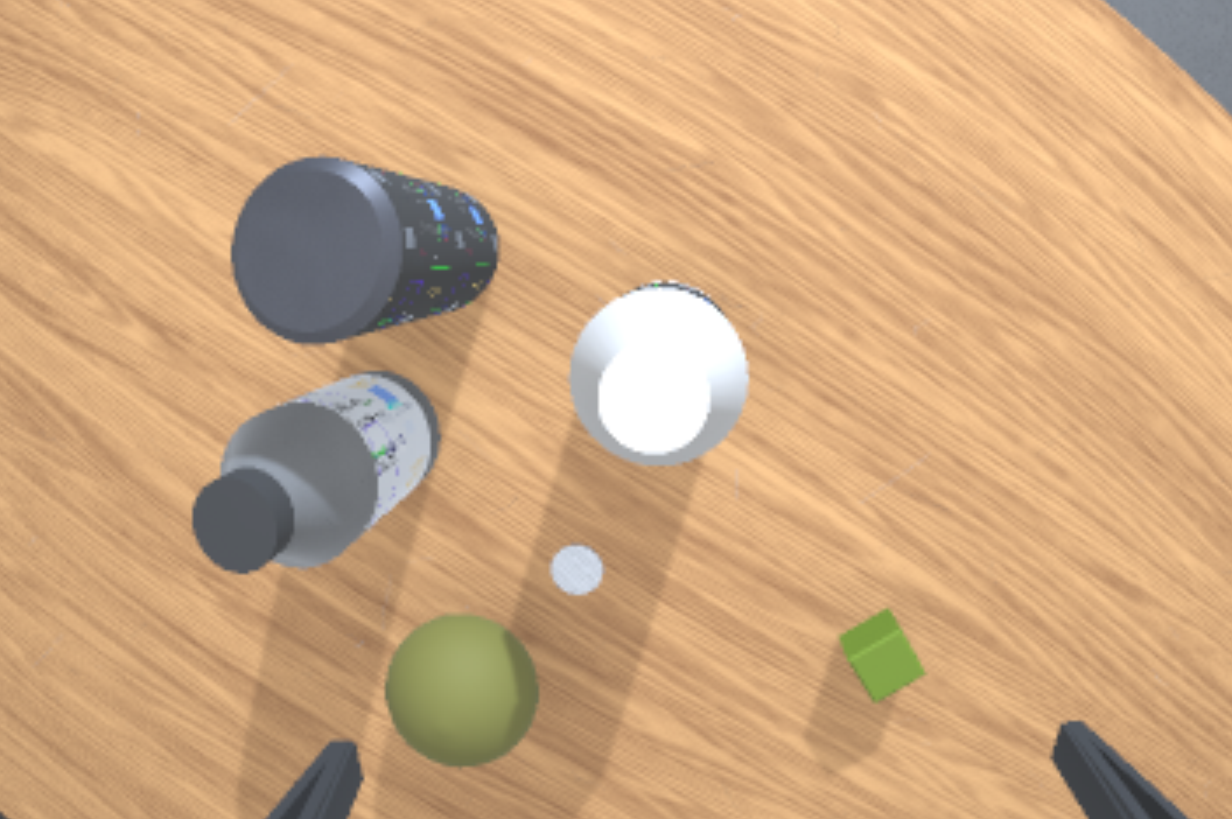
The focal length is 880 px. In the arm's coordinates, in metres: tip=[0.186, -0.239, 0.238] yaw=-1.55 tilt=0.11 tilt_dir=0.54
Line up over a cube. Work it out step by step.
Cube: pixel (880, 656)
Spot straight below the gripper: (698, 418)
Offset right in the picture: about 0.078 m
Offset up in the picture: about -0.098 m
Picture right, in the arm's axes = (cos(yaw), sin(yaw)) = (cos(-1.55), sin(-1.55)) = (0.021, -1.000)
Picture up, in the arm's axes = (-sin(yaw), cos(yaw)) = (1.000, 0.021)
Move = offset right * picture right + offset up * picture up = 0.078 * (0.021, -1.000) + (-0.098) * (1.000, 0.021) = (-0.096, -0.080) m
Goal = tip + move = (0.186, -0.239) + (-0.096, -0.080) = (0.090, -0.319) m
Length of the move = sqrt((-0.096)^2 + (-0.080)^2) = 0.125 m
Lined up before the move (within 0.02 m)? 0.125 >= 0.02, so no
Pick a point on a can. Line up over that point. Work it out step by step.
Can: pixel (358, 250)
Spot straight below the gripper: (698, 418)
Offset right in the picture: about -0.092 m
Offset up in the picture: about 0.072 m
Picture right, in the arm's axes = (cos(yaw), sin(yaw)) = (cos(-1.55), sin(-1.55)) = (0.021, -1.000)
Picture up, in the arm's axes = (-sin(yaw), cos(yaw)) = (1.000, 0.021)
Move = offset right * picture right + offset up * picture up = -0.092 * (0.021, -1.000) + 0.072 * (1.000, 0.021) = (0.070, 0.094) m
Goal = tip + move = (0.186, -0.239) + (0.070, 0.094) = (0.256, -0.145) m
Length of the move = sqrt(0.070^2 + 0.094^2) = 0.117 m
Lined up before the move (within 0.02 m)? 0.117 >= 0.02, so no
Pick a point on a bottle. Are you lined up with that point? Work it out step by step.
Bottle: pixel (659, 376)
Spot straight below the gripper: (698, 418)
Offset right in the picture: about -0.011 m
Offset up in the picture: about 0.035 m
Picture right, in the arm's axes = (cos(yaw), sin(yaw)) = (cos(-1.55), sin(-1.55)) = (0.021, -1.000)
Picture up, in the arm's axes = (-sin(yaw), cos(yaw)) = (1.000, 0.021)
Move = offset right * picture right + offset up * picture up = -0.011 * (0.021, -1.000) + 0.035 * (1.000, 0.021) = (0.035, 0.012) m
Goal = tip + move = (0.186, -0.239) + (0.035, 0.012) = (0.221, -0.227) m
Length of the move = sqrt(0.035^2 + 0.012^2) = 0.037 m
Lined up (within 0.02 m)? 0.037 >= 0.02, so no
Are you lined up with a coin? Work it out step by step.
Coin: pixel (575, 568)
Spot straight below the gripper: (698, 418)
Offset right in the picture: about -0.053 m
Offset up in the picture: about -0.067 m
Picture right, in the arm's axes = (cos(yaw), sin(yaw)) = (cos(-1.55), sin(-1.55)) = (0.021, -1.000)
Picture up, in the arm's axes = (-sin(yaw), cos(yaw)) = (1.000, 0.021)
Move = offset right * picture right + offset up * picture up = -0.053 * (0.021, -1.000) + (-0.067) * (1.000, 0.021) = (-0.068, 0.052) m
Goal = tip + move = (0.186, -0.239) + (-0.068, 0.052) = (0.118, -0.187) m
Length of the move = sqrt((-0.068)^2 + 0.052^2) = 0.086 m
Lined up (within 0.02 m)? 0.086 >= 0.02, so no
